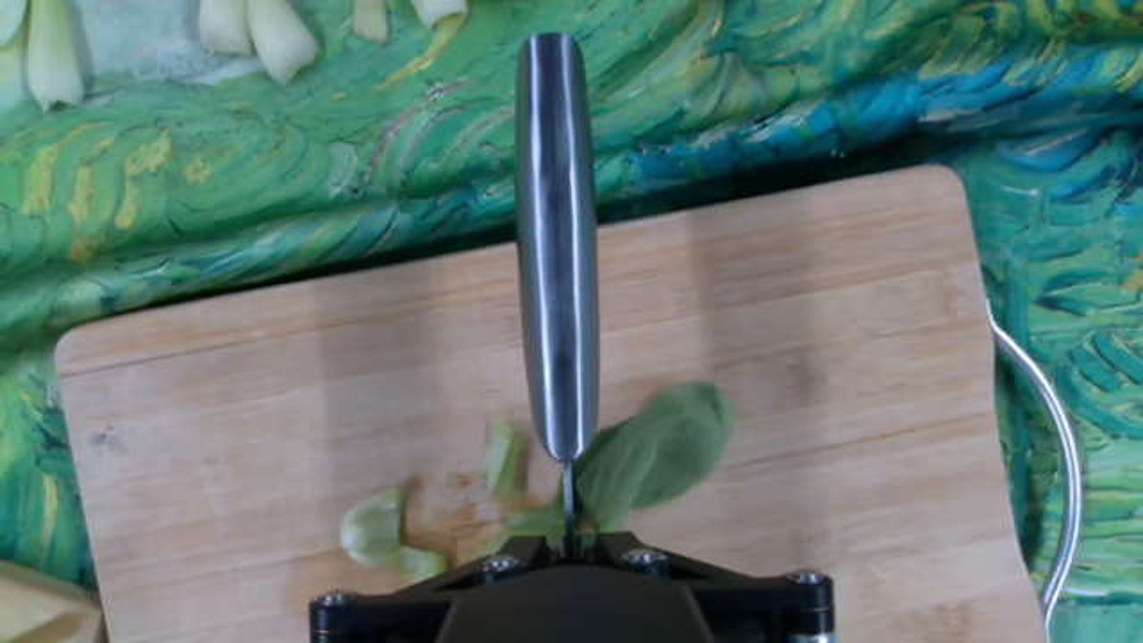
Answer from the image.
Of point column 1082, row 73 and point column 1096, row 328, point column 1082, row 73 is higher.
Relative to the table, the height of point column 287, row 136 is 0.0 centimeters.
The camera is 30.9 centimeters above the table.
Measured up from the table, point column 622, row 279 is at 1.6 centimeters.
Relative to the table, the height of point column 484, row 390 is 1.6 centimeters.
